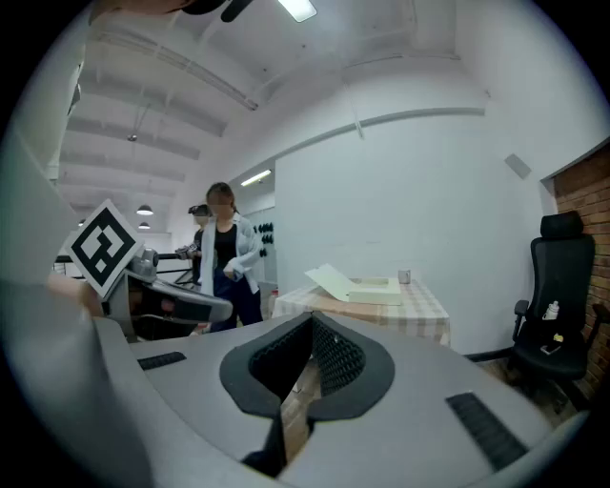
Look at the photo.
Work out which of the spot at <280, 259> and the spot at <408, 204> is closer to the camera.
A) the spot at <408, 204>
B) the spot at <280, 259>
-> A
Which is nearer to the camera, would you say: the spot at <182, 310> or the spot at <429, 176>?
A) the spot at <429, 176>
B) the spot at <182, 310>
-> B
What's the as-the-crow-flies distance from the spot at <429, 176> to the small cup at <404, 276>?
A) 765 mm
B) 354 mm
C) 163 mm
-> A
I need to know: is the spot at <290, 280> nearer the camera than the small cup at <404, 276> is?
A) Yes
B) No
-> B
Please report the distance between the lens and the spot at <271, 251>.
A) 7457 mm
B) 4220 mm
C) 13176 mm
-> B
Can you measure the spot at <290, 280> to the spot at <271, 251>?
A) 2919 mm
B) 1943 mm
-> A
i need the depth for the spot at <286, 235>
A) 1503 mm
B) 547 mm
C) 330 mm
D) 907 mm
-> A
